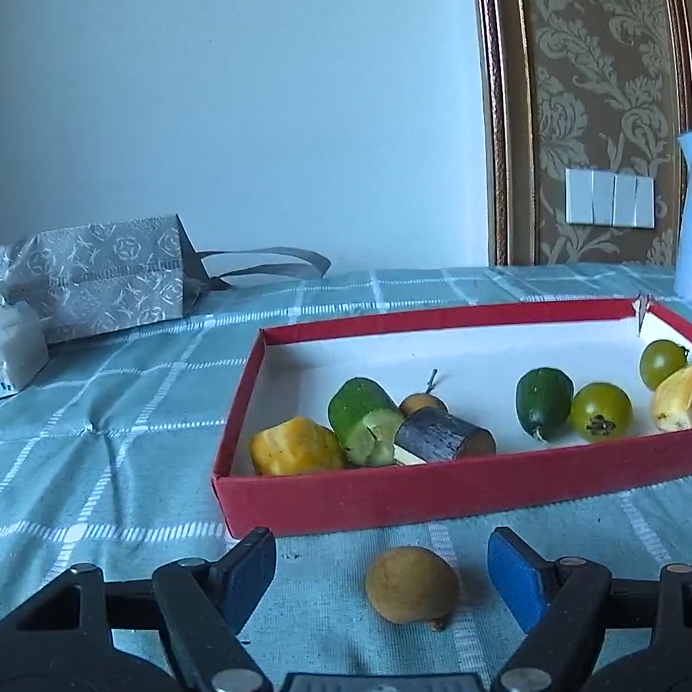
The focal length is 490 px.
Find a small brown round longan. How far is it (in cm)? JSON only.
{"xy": [412, 585], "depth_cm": 15.7}
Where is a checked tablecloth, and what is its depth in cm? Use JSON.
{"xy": [60, 481], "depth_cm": 24.6}
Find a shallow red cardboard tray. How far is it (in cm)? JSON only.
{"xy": [494, 491], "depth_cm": 20.5}
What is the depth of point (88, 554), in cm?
19.7
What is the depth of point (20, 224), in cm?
66.1
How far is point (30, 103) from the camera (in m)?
0.562
